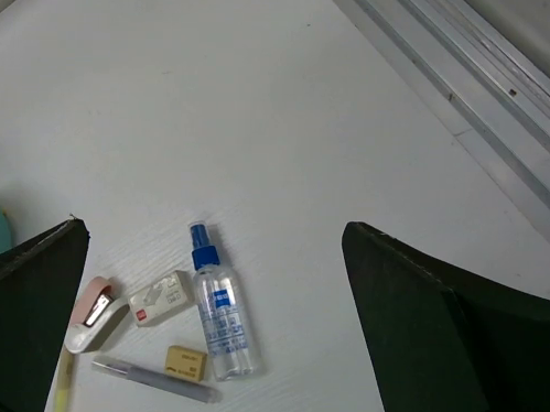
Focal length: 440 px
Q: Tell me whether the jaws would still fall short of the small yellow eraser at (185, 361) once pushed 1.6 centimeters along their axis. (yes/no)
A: Yes.
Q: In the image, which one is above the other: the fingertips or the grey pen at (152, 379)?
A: The fingertips.
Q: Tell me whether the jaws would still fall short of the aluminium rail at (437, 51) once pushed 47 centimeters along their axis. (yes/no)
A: No.
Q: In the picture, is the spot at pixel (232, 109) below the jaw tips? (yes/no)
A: No.
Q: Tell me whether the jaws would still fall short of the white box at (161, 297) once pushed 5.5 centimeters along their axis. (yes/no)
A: Yes.
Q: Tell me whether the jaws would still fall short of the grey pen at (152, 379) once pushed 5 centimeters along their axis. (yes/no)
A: No.
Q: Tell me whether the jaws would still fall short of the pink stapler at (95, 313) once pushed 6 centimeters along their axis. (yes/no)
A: Yes.
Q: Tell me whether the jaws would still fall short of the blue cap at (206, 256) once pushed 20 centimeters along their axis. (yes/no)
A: No.
